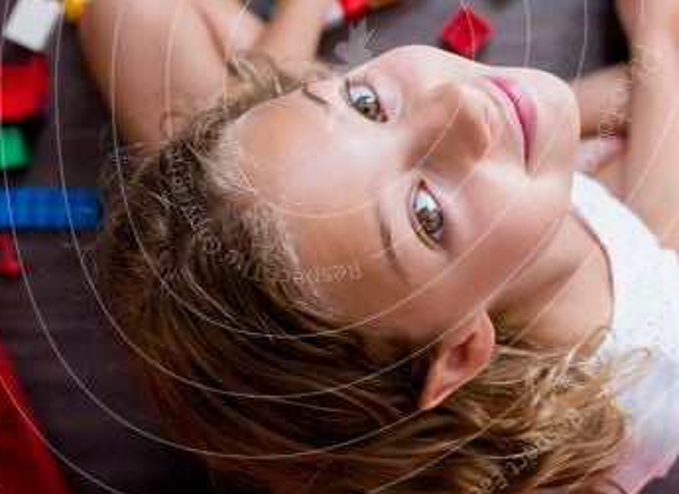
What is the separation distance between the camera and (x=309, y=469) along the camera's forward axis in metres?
0.63

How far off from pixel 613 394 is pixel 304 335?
19cm

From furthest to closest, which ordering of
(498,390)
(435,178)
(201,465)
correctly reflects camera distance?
(201,465) → (498,390) → (435,178)

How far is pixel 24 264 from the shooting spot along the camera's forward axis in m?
0.76

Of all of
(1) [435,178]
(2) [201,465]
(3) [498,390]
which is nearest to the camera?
(1) [435,178]

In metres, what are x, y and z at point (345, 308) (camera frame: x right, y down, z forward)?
(0.00, 0.03, 0.53)

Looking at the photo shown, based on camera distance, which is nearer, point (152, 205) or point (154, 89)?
point (152, 205)

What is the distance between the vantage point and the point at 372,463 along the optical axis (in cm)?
61

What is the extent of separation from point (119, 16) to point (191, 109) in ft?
0.29

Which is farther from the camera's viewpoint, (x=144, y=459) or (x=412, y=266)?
(x=144, y=459)

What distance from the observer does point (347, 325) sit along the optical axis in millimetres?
541

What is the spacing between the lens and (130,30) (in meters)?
0.72

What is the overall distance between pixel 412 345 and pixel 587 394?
135mm

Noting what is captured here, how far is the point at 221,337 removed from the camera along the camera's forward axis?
57cm

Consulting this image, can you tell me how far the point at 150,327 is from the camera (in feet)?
1.96

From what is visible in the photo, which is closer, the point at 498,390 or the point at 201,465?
the point at 498,390

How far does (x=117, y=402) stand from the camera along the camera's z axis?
2.44 ft

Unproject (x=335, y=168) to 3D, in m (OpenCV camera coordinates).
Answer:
(0.00, -0.03, 0.50)

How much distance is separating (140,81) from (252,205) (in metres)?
0.24

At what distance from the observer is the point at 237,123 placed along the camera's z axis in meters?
0.55

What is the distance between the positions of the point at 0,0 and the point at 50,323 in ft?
0.68

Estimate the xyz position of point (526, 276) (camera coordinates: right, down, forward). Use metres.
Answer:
(0.09, 0.01, 0.59)

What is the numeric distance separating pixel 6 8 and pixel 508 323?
1.25 ft
